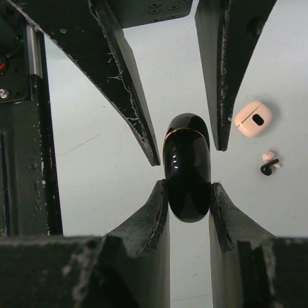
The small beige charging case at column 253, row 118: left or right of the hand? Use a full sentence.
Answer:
To reach the small beige charging case at column 253, row 118, the hand has to go right.
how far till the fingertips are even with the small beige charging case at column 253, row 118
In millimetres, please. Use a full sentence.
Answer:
Measured along the approach axis, the fingertips are short of the small beige charging case at column 253, row 118 by 220 mm.
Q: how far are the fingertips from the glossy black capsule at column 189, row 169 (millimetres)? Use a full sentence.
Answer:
The gap from the gripper tips to the glossy black capsule at column 189, row 169 is around 25 mm.
